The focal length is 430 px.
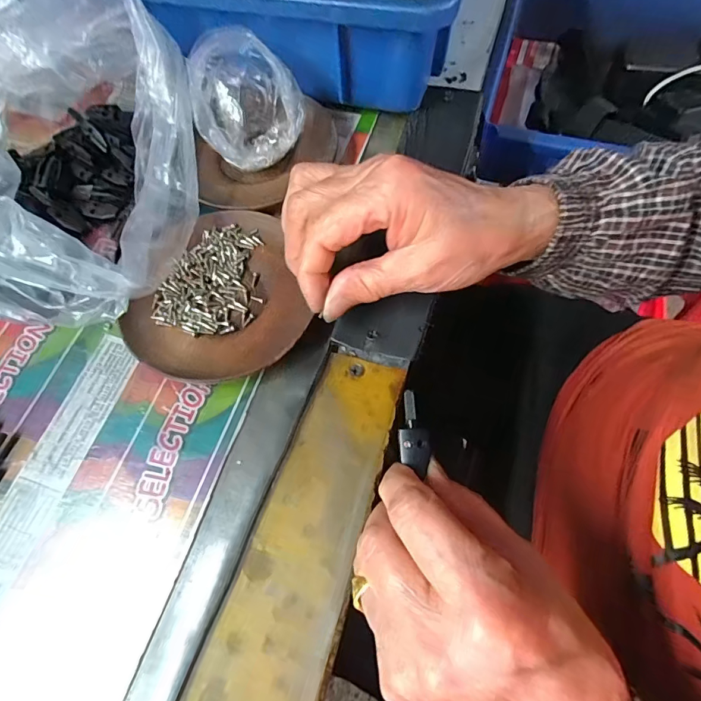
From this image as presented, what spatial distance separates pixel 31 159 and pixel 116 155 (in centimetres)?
5.8

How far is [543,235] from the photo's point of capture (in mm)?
223

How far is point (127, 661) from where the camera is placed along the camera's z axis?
0.186 meters

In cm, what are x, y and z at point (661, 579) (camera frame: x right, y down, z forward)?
(15.6, 11.5, 21.5)

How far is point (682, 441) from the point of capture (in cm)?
22.5

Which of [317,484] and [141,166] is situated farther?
[141,166]

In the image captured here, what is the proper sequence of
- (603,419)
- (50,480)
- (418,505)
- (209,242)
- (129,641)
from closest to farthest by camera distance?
(418,505) < (129,641) < (50,480) < (209,242) < (603,419)

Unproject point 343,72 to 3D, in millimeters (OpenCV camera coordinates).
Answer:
(-5, -187, 289)

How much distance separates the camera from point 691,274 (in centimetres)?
27.3

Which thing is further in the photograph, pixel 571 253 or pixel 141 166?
pixel 141 166

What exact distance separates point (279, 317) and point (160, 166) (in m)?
0.135

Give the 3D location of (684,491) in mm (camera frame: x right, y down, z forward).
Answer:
(168, 71, 216)

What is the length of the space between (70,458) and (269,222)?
0.176m

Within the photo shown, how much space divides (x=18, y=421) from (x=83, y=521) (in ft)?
0.239

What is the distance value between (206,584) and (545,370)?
0.359m

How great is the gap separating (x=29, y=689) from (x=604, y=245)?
1.154 feet

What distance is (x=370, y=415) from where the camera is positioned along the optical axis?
0.764ft

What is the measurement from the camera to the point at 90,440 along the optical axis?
23.1cm

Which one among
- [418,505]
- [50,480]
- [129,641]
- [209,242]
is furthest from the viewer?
[209,242]

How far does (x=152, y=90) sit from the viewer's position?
0.932 ft

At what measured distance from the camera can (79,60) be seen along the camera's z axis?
0.274 meters

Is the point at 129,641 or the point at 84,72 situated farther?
the point at 84,72

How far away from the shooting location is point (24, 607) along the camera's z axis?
19.8 centimetres
